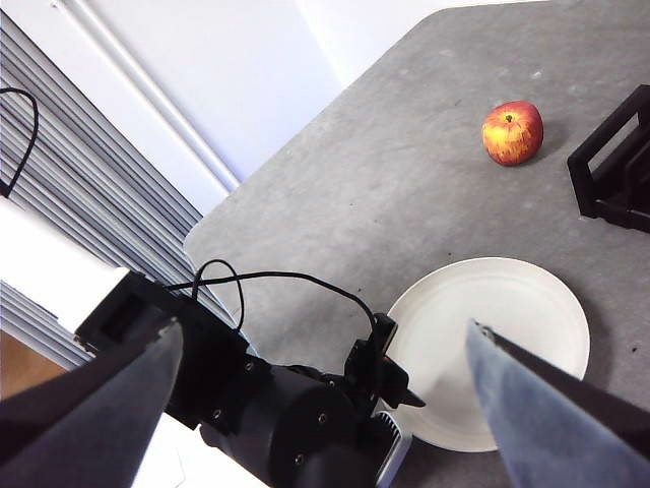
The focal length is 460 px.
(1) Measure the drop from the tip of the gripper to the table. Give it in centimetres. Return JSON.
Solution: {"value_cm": 30.7}
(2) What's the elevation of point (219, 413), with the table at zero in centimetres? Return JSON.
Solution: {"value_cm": 20.5}
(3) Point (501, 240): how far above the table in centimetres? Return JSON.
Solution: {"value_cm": 0.0}
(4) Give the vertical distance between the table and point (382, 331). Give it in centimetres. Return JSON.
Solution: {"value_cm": 11.5}
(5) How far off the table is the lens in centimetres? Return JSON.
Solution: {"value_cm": 40.3}
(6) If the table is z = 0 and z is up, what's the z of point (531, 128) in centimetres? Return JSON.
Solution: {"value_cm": 4.9}
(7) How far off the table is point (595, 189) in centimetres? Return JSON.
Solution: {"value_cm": 2.8}
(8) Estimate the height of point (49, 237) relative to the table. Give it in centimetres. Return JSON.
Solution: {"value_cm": 31.5}
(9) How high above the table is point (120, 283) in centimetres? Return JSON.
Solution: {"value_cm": 28.1}
